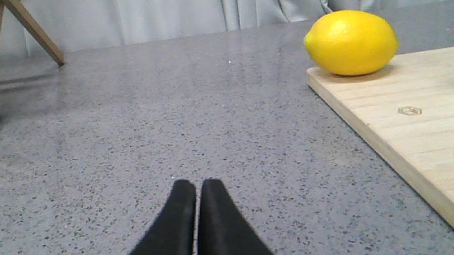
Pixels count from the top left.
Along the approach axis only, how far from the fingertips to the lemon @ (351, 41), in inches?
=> About 10.3 in, forward only.
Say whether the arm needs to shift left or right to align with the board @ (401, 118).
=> Confirmed: right.
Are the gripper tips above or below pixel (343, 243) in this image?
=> The gripper tips appear above pixel (343, 243) in the image.
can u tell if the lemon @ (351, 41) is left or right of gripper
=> My answer: right.
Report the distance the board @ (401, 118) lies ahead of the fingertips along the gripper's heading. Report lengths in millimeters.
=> 185 mm from the fingertips.
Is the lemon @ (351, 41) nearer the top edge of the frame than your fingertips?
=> Yes.
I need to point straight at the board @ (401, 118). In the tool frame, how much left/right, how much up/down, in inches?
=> Go 6.3 in right and 2.2 in down.
